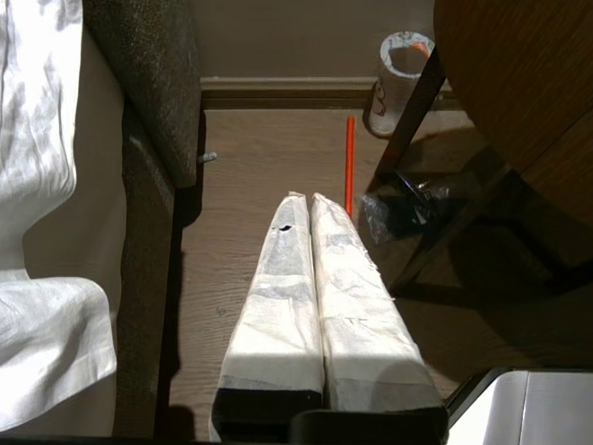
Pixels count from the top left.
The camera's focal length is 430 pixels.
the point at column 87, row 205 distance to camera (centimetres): 32.7
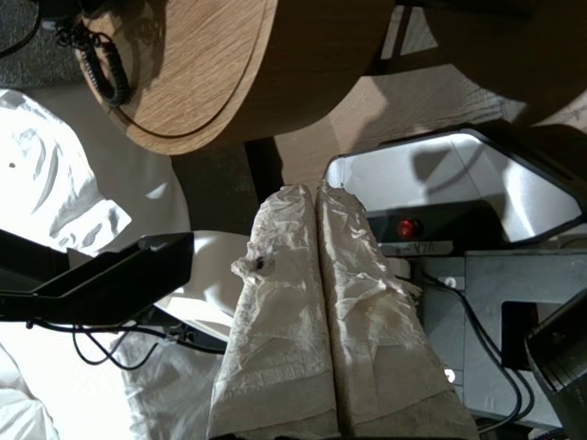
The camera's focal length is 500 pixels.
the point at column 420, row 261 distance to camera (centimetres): 55.1
